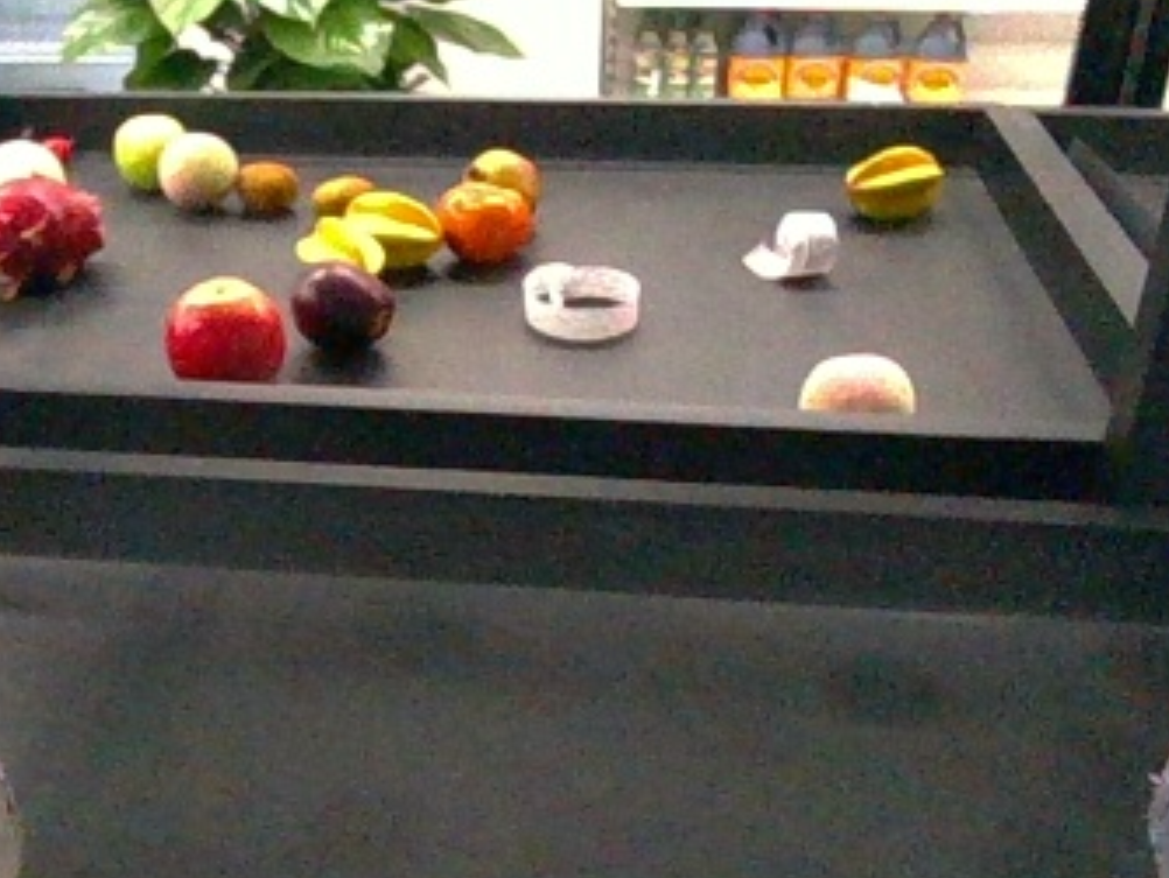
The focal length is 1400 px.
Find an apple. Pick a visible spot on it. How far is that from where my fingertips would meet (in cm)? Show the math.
Where the fingertips would meet: pixel (549, 771), depth ~ 10.0 cm
Apple: pixel (222, 320), depth ~ 107.1 cm
Ahead = object depth - fingertip depth = 107.1 - 10.0 = 97.1 cm
Right of the fingertips ~ -17.5 cm
Down from the fingertips ~ -12.8 cm
Total distance = sqrt(ahead**2 + right**2 + down**2) = sqrt(97.1**2 + (-17.5)**2 + (-12.8)**2) = 99.5 cm
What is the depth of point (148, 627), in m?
0.846
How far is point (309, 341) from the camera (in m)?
1.178
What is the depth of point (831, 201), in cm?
142.5
